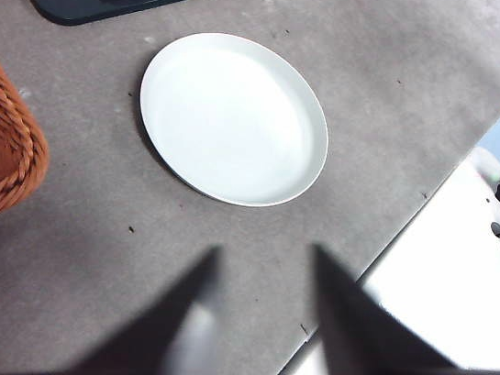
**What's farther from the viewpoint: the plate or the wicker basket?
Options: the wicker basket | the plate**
the plate

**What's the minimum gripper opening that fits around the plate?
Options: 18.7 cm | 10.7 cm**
18.7 cm

